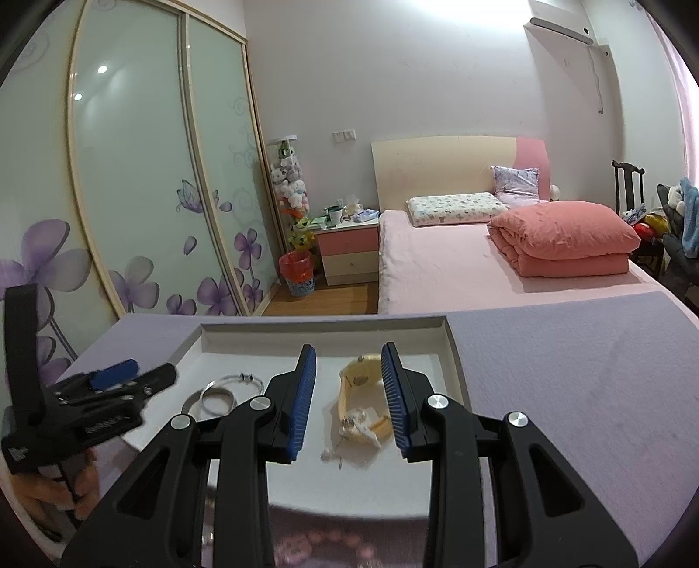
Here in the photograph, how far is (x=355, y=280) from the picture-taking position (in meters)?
2.030

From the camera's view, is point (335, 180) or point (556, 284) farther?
point (335, 180)

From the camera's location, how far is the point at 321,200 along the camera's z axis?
2138mm

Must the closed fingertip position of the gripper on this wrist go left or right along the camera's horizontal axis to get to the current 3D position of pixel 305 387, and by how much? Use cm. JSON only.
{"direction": "left", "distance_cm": 1.8}

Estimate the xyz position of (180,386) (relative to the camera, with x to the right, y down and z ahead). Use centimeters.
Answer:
(-20.9, 12.8, 26.9)

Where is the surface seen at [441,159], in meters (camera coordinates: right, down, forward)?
(0.694, -0.943, 1.807)

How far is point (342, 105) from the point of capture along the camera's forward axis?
1773 mm

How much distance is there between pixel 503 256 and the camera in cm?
113.1

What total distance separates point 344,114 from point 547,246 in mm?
1725

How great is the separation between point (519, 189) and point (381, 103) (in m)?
1.237

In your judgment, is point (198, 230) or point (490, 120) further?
point (490, 120)

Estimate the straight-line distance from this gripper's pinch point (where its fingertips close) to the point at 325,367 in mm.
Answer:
165

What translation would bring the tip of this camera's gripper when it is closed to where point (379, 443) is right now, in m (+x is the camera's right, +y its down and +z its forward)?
(0.023, 0.090, 0.056)

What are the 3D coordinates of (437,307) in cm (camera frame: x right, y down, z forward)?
(30.1, 8.2, 88.3)

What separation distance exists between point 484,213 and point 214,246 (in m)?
1.665

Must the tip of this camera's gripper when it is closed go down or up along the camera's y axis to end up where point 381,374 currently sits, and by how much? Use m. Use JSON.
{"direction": "down", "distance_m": 0.046}

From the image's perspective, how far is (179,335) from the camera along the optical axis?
383mm

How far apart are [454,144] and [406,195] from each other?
567mm

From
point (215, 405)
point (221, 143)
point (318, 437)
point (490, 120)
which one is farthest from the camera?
point (490, 120)

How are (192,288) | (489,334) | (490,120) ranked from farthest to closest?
(490,120) > (192,288) > (489,334)

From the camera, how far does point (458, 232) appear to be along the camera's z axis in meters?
1.470

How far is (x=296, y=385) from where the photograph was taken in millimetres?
92

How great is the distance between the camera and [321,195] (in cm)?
212.3

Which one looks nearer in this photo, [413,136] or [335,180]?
[413,136]

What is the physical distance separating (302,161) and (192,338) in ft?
6.583

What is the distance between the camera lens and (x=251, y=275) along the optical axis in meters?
1.788

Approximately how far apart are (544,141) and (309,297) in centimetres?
238.5
